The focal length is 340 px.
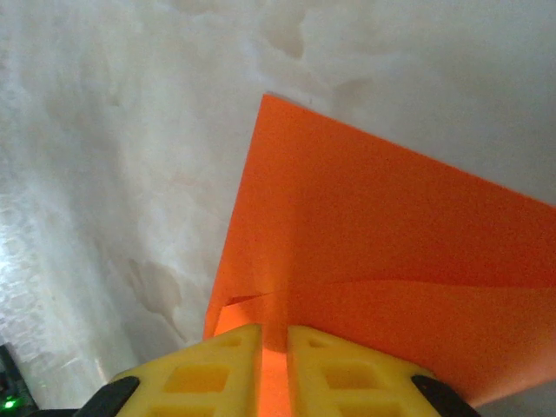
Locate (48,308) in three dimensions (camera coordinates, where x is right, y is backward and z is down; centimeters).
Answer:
(-17.9, -26.3, 7.5)

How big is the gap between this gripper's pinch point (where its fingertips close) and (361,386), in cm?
2.8

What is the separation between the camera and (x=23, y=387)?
0.394 meters

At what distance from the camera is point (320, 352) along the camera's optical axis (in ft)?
0.240

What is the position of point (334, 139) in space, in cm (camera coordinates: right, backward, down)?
(1.2, -7.2, -1.5)

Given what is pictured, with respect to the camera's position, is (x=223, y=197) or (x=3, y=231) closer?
(x=223, y=197)

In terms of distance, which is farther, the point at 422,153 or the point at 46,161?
the point at 46,161

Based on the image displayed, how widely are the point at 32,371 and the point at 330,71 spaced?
438mm

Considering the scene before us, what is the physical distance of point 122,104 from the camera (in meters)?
0.130

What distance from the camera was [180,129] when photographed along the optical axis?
0.357ft

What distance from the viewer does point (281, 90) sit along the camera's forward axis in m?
0.081

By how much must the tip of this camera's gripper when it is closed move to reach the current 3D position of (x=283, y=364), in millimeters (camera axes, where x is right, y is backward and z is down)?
(1, -1, 7)

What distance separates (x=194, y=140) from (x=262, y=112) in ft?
0.100

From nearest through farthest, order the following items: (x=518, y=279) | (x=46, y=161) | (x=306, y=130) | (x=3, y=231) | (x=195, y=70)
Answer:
(x=518, y=279), (x=306, y=130), (x=195, y=70), (x=46, y=161), (x=3, y=231)

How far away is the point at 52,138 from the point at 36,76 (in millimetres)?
34

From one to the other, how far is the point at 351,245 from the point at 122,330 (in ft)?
0.484

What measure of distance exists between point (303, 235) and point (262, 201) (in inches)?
0.59

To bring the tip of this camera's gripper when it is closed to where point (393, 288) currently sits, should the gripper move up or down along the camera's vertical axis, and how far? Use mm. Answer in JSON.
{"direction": "up", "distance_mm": 20}

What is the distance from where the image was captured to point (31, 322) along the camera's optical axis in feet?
1.021

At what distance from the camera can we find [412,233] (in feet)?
0.211

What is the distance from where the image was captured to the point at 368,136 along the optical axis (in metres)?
0.067

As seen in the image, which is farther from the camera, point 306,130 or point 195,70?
point 195,70

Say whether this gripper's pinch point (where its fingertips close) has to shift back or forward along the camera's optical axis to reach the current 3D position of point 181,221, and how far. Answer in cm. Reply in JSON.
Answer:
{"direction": "forward", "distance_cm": 2.5}

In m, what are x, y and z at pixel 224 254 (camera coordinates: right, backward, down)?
(-0.016, -0.104, 0.013)

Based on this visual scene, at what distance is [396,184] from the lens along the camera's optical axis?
65 millimetres

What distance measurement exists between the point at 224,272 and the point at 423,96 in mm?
72

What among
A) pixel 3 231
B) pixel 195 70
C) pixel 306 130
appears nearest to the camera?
pixel 306 130
